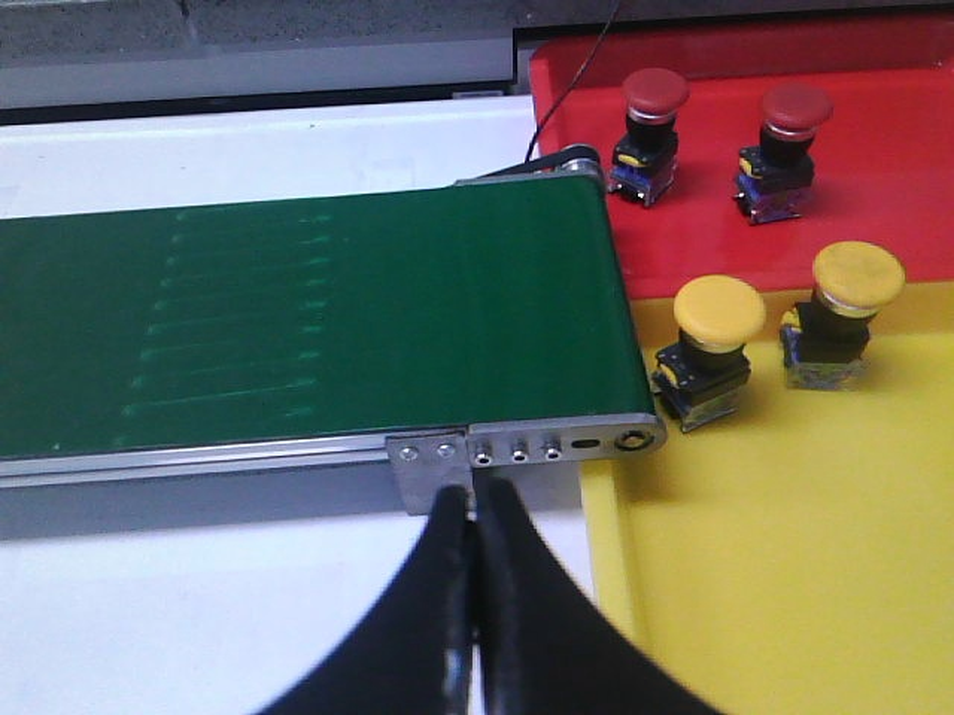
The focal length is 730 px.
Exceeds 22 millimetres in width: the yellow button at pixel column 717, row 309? Yes
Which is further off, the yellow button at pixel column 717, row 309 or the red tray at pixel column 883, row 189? The red tray
